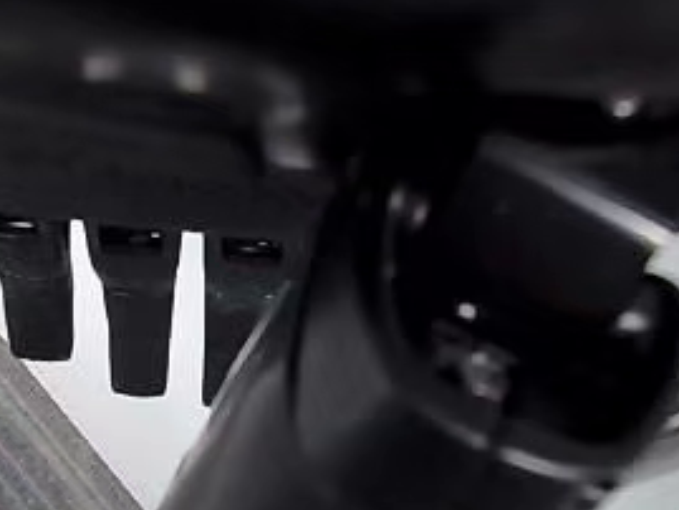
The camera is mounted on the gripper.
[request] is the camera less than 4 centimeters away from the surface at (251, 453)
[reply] No.
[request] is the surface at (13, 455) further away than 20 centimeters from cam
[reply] Yes.
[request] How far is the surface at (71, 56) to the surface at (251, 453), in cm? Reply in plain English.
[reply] In the real scene, the surface at (71, 56) and the surface at (251, 453) are separated by 3.1 centimeters, point to point.
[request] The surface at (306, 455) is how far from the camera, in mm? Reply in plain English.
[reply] The distance from the camera to the surface at (306, 455) is 56 millimeters.
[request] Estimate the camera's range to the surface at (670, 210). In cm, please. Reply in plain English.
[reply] The surface at (670, 210) is at a depth of 5.8 centimeters.
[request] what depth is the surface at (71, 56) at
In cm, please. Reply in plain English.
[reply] The surface at (71, 56) sits 5.3 centimeters from the camera.
